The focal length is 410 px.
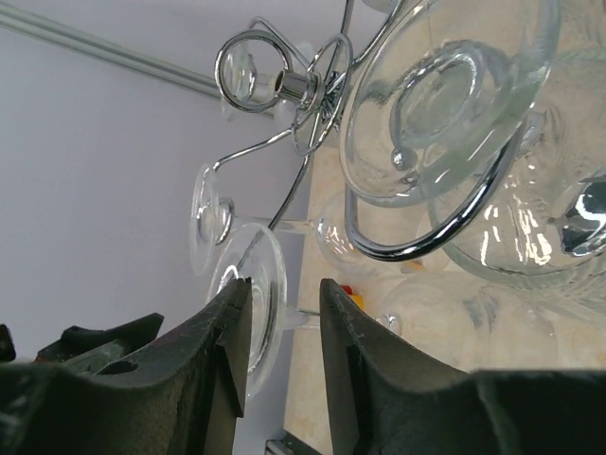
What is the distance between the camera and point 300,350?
81.6cm

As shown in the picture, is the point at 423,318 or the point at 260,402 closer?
the point at 423,318

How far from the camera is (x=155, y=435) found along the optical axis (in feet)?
0.172

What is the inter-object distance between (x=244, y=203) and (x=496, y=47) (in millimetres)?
853

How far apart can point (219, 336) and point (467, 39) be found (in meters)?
0.084

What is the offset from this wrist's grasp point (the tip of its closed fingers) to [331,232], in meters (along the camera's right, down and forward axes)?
(0.061, -0.012, 0.623)

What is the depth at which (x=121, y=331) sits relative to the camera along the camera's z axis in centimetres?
43.5

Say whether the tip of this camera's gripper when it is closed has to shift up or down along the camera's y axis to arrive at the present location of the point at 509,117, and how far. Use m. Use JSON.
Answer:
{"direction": "up", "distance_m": 0.041}

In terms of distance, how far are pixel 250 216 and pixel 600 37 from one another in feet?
2.205

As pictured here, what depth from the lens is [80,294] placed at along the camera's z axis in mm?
733

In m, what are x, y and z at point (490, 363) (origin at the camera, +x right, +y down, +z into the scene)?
(0.202, 0.146, 0.440)

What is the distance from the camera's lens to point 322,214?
32.80 inches

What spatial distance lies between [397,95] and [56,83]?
0.857 m

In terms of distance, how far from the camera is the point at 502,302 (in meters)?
0.444

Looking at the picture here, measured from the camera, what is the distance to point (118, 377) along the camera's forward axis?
0.061 meters

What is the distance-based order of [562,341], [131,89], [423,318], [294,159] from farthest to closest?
[294,159] > [131,89] > [423,318] > [562,341]

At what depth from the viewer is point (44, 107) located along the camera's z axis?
2.450 ft

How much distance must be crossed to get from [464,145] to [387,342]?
0.143ft

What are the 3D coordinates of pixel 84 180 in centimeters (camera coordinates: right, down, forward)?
(-41.4, -8.9, 76.3)

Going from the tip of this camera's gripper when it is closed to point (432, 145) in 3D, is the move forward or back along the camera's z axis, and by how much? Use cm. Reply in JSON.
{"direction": "back", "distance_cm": 6.1}

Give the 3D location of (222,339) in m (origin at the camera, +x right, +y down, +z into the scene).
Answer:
(-0.018, 0.025, 0.091)

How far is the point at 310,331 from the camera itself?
2.595 ft

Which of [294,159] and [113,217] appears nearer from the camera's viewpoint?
[113,217]

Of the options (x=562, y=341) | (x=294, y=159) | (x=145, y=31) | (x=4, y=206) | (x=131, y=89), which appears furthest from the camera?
(x=294, y=159)

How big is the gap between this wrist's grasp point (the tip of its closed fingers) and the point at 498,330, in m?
0.375

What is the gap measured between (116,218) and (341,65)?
71.0 cm
